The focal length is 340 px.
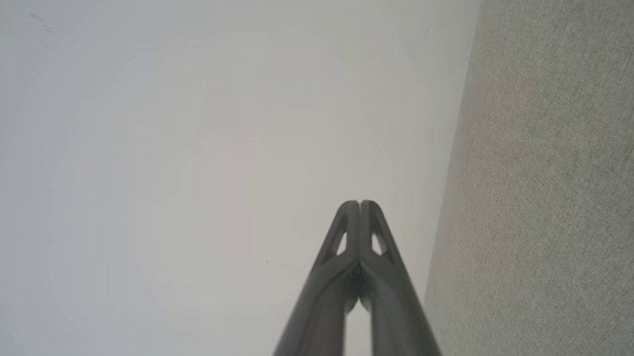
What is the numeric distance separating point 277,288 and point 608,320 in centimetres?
71.2

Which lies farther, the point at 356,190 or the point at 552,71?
the point at 356,190

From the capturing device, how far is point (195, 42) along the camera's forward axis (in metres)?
0.525

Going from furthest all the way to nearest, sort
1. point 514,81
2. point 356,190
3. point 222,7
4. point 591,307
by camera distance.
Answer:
point 356,190, point 222,7, point 514,81, point 591,307

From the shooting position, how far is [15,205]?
695 mm

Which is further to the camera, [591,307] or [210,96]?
[210,96]

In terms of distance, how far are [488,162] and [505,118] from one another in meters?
0.046

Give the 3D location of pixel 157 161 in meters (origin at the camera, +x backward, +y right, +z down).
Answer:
(-0.635, -0.280, -0.031)

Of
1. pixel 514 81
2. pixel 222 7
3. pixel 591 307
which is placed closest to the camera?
pixel 591 307

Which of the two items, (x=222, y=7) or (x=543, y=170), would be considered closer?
(x=543, y=170)

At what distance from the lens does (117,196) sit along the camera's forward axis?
2.222 feet

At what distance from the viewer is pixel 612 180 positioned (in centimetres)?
14.5

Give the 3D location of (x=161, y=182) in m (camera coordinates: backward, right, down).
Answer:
(-0.659, -0.282, 0.007)

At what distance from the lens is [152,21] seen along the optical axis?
507 mm

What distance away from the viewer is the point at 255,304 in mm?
833

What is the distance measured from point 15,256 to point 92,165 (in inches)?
12.41

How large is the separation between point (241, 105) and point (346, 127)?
18.2cm

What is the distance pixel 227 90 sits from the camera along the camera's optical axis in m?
0.567

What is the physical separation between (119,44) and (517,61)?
54.4 centimetres

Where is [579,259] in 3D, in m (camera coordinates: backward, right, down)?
(-0.170, 0.140, 0.044)

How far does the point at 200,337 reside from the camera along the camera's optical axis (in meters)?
0.899

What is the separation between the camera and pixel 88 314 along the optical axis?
855 mm

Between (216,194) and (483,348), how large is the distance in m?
0.516
